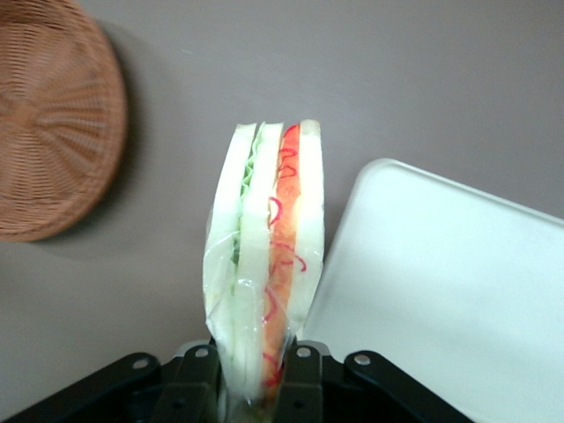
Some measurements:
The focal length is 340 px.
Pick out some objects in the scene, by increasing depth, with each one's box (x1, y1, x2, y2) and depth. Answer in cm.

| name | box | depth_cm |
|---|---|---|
| white tray | [303, 160, 564, 423] | 39.8 |
| brown wicker basket | [0, 0, 126, 241] | 40.4 |

